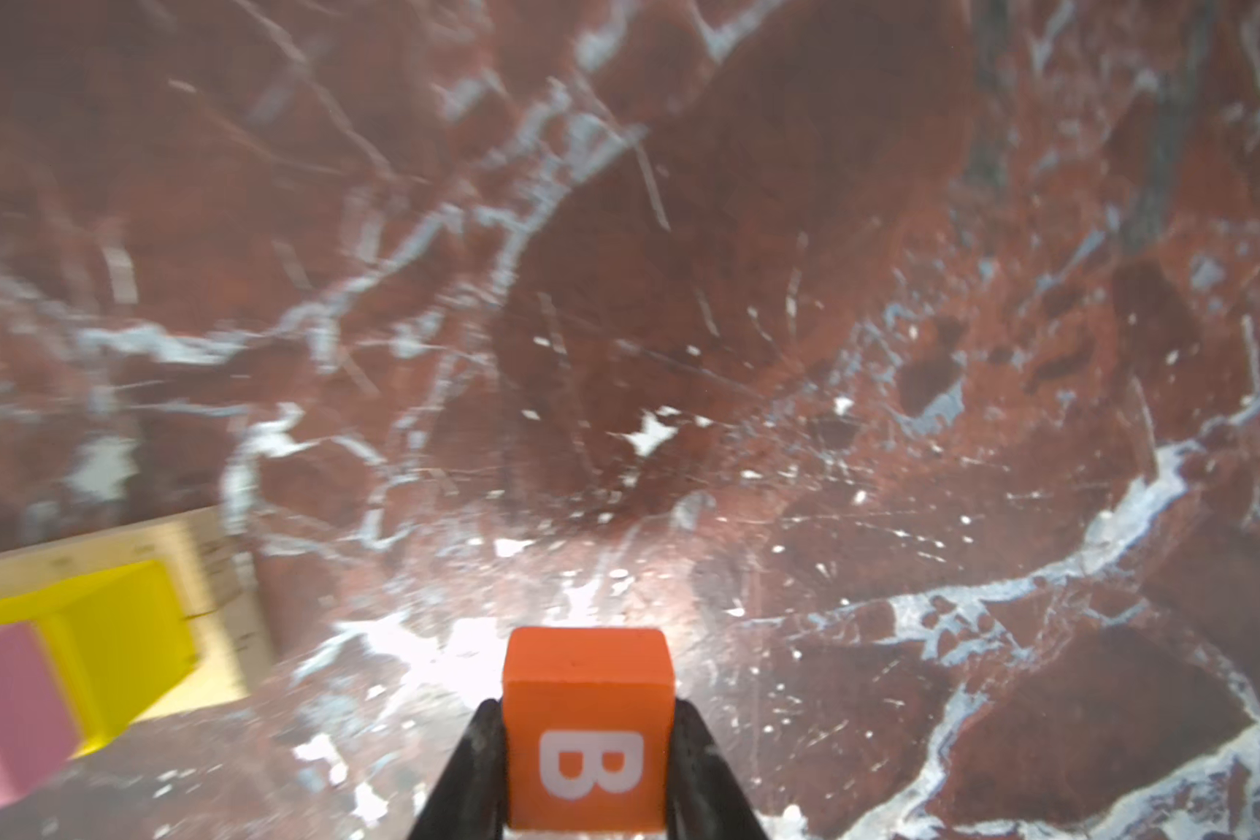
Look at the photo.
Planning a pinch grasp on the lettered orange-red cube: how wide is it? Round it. Somewhere near 3 cm.
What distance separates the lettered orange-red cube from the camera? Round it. Looks like 8 cm.
